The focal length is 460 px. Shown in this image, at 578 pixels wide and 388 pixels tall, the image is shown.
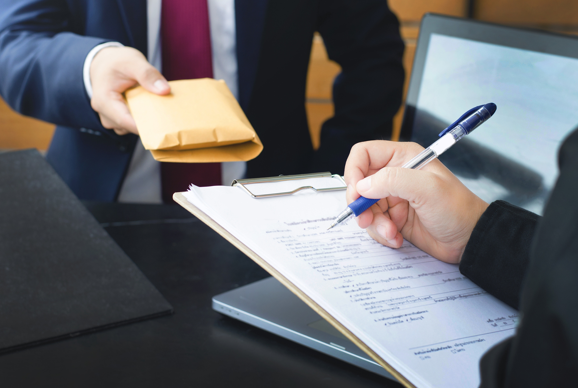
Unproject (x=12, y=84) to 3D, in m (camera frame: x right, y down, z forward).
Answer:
(-0.59, -0.23, 0.97)

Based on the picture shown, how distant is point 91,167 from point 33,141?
1.54m

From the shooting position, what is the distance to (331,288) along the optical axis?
14.8 inches

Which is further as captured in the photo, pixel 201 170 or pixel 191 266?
pixel 201 170

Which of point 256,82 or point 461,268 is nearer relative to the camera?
point 461,268

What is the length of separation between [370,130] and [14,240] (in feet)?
2.91

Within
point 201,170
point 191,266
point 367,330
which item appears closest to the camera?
point 367,330

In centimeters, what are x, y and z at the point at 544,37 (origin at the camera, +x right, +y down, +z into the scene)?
(29, -18, 51)

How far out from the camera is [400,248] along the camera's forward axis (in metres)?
0.49

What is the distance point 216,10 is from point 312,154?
46 cm

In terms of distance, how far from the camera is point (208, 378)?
0.42 meters

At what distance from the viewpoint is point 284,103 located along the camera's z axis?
1.19 m

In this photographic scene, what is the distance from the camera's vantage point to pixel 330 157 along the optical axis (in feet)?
4.07

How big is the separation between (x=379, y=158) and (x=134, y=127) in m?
0.37

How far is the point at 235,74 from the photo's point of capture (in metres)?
1.11

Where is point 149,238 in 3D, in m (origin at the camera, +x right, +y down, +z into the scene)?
(-0.23, 0.07, 0.74)

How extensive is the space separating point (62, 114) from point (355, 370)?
0.74m

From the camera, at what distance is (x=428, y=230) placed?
1.60 ft

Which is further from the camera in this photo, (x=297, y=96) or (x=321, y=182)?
(x=297, y=96)

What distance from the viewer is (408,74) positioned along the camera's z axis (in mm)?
2201

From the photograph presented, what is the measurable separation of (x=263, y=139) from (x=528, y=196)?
2.12 ft

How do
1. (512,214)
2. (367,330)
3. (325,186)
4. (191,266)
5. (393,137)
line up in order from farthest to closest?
(393,137) → (191,266) → (325,186) → (512,214) → (367,330)

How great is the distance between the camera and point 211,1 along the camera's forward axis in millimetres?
1050
